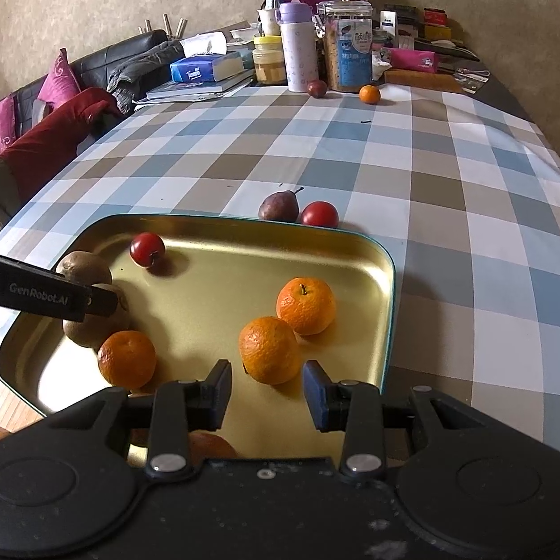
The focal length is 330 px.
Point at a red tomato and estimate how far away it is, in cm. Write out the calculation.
Location: (147, 249)
Opposite edges: (134, 262), (159, 236)
Size in pixels = √((159 − 134)² + (262 − 236)²) = 36 px
Physical size ≈ 3.4 cm
Depth = focal length × physical size ÷ size in pixels = 330 × 3.4 ÷ 36 = 31.2 cm
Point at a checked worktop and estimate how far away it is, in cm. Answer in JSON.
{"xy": [461, 194], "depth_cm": 32.3}
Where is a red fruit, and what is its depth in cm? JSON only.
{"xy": [319, 213], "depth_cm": 28.5}
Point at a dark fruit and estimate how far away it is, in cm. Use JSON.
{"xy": [316, 88], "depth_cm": 53.4}
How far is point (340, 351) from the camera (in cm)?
22.7
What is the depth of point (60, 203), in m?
0.447
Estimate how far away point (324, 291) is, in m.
0.226
